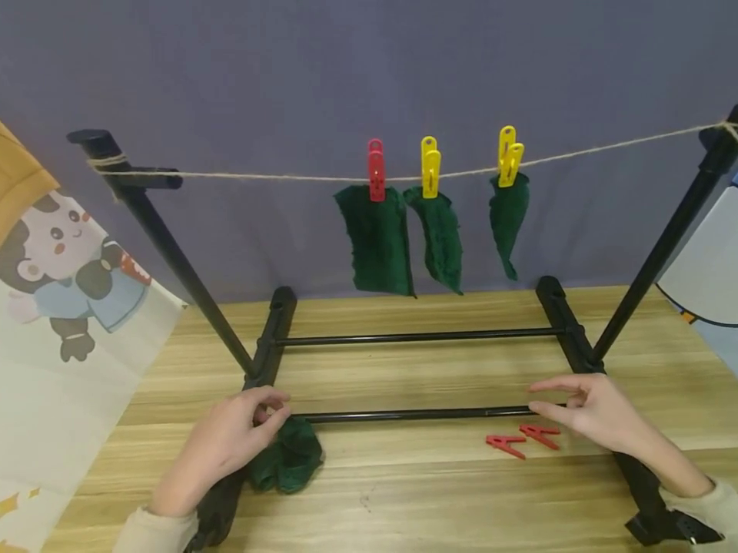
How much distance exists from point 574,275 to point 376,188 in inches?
23.34

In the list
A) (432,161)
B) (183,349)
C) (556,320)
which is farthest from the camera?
(183,349)

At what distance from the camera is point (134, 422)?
59.4 centimetres

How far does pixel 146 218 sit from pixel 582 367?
0.636 m

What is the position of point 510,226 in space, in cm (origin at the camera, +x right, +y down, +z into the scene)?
(13.9, -5.5, 34.1)

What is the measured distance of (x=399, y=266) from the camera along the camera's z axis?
38.6 centimetres

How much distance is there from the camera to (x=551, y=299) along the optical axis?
0.664 meters

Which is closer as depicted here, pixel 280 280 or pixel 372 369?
pixel 372 369

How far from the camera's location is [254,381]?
0.589 meters

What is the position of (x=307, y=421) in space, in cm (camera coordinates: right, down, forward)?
(-8.7, 23.0, 52.3)

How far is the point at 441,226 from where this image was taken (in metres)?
0.353

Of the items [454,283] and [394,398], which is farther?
[394,398]

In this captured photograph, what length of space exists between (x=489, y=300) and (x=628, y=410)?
37.8 cm

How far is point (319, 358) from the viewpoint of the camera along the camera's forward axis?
666 mm

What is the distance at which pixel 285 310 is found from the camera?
73.0 centimetres

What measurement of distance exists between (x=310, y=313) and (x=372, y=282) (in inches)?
13.98

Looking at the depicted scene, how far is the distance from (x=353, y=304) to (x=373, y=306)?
4.3 cm

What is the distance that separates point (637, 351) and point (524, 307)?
0.681 feet

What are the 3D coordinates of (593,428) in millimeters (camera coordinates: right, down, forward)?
(242, 184, 368)

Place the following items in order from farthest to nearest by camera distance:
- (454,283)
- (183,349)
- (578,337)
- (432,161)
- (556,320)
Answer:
(183,349), (556,320), (578,337), (454,283), (432,161)

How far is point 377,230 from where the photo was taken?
35.4cm

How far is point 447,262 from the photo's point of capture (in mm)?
380

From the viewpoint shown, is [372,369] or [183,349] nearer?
[372,369]
